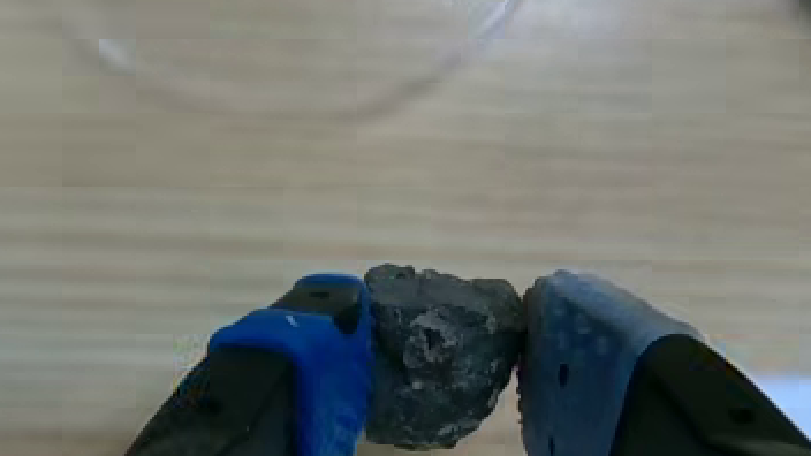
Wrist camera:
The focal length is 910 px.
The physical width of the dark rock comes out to 0.9 inches.
